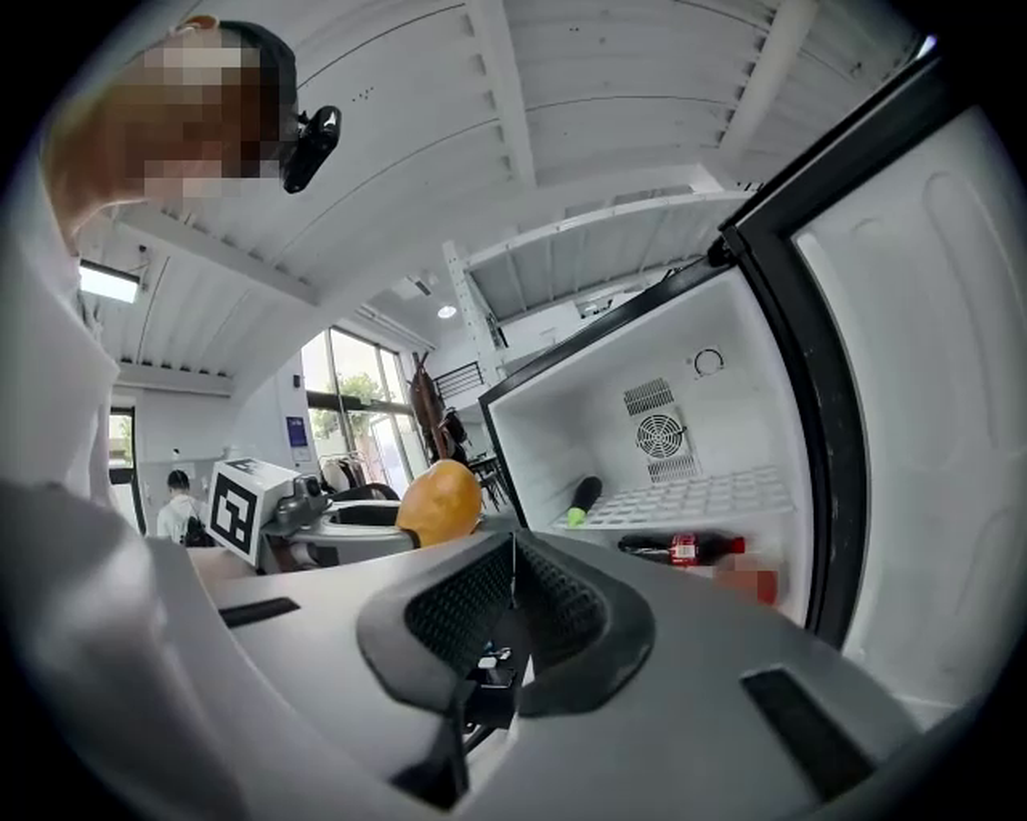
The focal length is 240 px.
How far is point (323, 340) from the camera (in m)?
3.958
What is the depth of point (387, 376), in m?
5.684
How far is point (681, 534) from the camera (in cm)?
36.9
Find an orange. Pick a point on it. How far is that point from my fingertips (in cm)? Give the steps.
Where the fingertips would meet: pixel (499, 525), depth ~ 10.7 cm
Orange: pixel (440, 505), depth ~ 17.9 cm
Forward = object depth - fingertip depth = 17.9 - 10.7 = 7.2 cm
Right of the fingertips ~ -5.1 cm
Down from the fingertips ~ 2.1 cm
Total distance = sqrt(forward**2 + right**2 + down**2) = sqrt(7.2**2 + (-5.1)**2 + 2.1**2) = 9.1 cm
